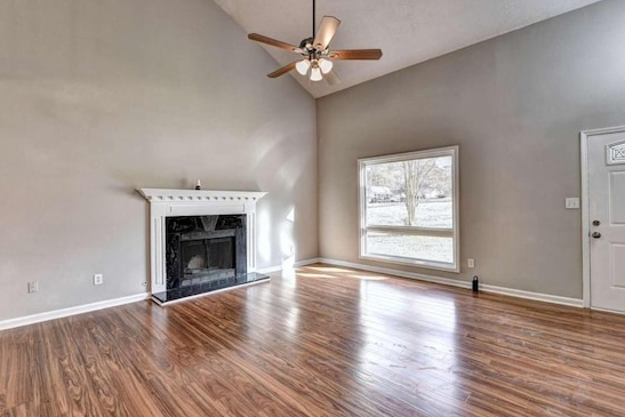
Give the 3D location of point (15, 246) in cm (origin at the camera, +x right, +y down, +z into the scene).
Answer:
(-319, 40, 350)

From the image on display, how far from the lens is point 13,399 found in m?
2.19

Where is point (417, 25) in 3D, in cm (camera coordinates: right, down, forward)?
(151, -260, 427)

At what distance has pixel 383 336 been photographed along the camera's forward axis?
2.99 m

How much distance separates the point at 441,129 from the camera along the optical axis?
467 cm

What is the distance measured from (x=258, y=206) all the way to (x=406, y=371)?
3.91 meters

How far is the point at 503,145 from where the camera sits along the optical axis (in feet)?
13.4

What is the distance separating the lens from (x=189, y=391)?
2218 mm

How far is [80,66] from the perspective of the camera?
383cm

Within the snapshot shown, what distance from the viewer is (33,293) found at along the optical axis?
11.8ft

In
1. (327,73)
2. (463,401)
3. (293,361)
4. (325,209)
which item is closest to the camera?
(463,401)

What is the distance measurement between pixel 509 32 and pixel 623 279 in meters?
3.34

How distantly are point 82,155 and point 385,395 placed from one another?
4181 mm

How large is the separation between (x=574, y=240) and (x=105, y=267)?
229 inches

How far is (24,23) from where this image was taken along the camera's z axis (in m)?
3.51

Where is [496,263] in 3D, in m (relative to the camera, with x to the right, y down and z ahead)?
(2.59, 0.77, 4.21)

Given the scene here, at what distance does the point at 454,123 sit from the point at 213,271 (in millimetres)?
4379

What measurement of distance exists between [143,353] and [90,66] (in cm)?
344

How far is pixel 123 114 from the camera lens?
415 cm

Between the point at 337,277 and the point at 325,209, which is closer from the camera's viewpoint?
the point at 337,277

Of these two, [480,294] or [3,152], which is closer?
[3,152]

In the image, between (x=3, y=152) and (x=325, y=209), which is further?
(x=325, y=209)

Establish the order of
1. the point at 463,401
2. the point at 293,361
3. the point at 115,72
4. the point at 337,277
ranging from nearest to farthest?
the point at 463,401 < the point at 293,361 < the point at 115,72 < the point at 337,277
